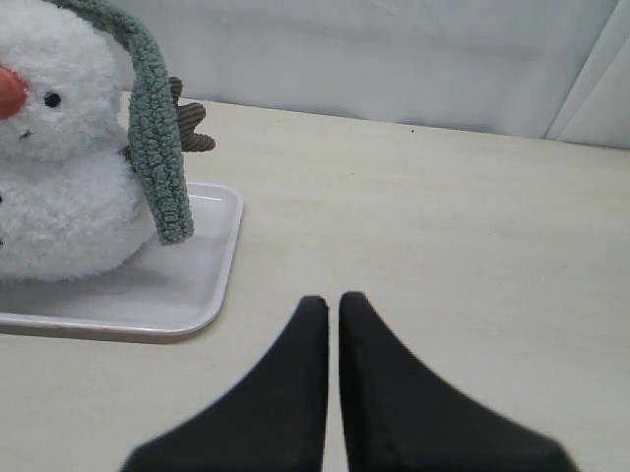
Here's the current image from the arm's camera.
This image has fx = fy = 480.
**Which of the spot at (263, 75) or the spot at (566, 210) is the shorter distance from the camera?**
spot at (566, 210)

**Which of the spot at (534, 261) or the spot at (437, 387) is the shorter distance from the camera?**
spot at (437, 387)

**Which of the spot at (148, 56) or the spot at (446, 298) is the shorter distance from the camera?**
spot at (148, 56)

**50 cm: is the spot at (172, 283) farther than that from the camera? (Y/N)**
N

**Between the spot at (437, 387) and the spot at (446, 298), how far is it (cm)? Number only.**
35.7

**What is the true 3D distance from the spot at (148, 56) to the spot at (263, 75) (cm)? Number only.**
38.8

